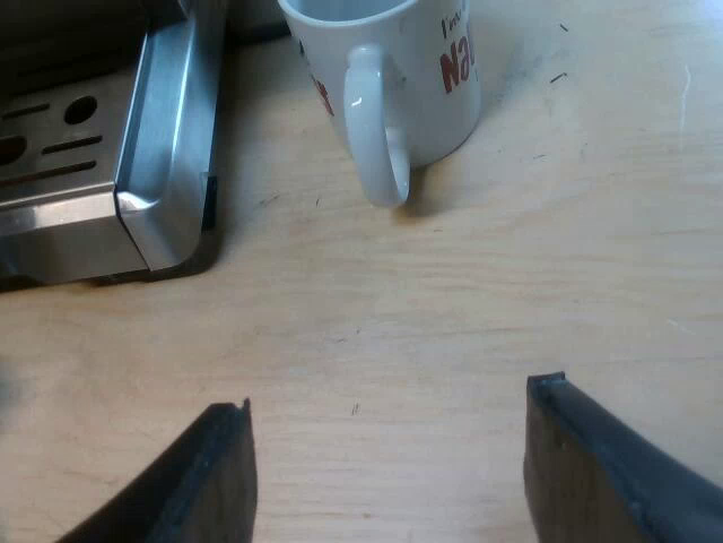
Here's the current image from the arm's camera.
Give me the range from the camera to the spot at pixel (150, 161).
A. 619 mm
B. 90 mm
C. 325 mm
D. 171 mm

C.

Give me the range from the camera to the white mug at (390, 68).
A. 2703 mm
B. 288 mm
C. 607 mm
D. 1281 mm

B.

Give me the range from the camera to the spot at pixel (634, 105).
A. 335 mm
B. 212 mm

A.

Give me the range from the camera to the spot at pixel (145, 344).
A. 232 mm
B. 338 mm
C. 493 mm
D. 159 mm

B.

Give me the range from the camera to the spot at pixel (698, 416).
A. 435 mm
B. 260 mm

B.

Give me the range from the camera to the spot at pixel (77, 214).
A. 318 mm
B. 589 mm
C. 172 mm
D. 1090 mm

A.

